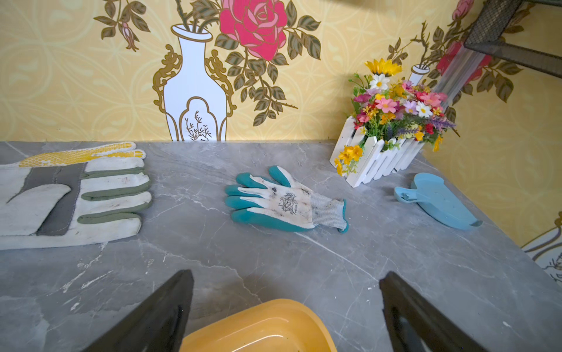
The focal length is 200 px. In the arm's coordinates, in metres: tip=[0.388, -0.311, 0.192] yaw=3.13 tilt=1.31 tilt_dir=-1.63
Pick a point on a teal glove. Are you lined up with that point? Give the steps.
Teal glove: pixel (284, 206)
Spot straight below the gripper: below the image
Gap right in the image ≈ 0.035 m
Gap up in the image ≈ 0.185 m
Image right, in the arm's axes = (cos(yaw), sin(yaw)) = (cos(3.13), sin(3.13)) = (-1.000, 0.012)
Image up, in the arm's axes = (-sin(yaw), cos(yaw)) = (-0.012, -1.000)
Move = gap right × image right + gap up × image up = 0.035 × (-1.000, 0.012) + 0.185 × (-0.012, -1.000) = (-0.037, -0.185) m
Target = tip + move = (0.388, -0.311) + (-0.037, -0.185) = (0.351, -0.496) m
Length of the move = √((-0.037)² + (-0.185)²) = 0.189 m
Lined up (within 0.02 m)? 0.189 ≥ 0.02, so no
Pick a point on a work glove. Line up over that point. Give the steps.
Work glove: pixel (51, 214)
Spot straight below the gripper: below the image
Gap right in the image ≈ -0.296 m
Gap up in the image ≈ 0.130 m
Image right, in the arm's axes = (cos(yaw), sin(yaw)) = (cos(3.13), sin(3.13)) = (-1.000, 0.012)
Image up, in the arm's axes = (-sin(yaw), cos(yaw)) = (-0.012, -1.000)
Move = gap right × image right + gap up × image up = -0.296 × (-1.000, 0.012) + 0.130 × (-0.012, -1.000) = (0.294, -0.134) m
Target = tip + move = (0.388, -0.311) + (0.294, -0.134) = (0.682, -0.445) m
Length of the move = √(0.294² + (-0.134)²) = 0.323 m
Lined up before moving (within 0.02 m)? 0.323 ≥ 0.02, so no
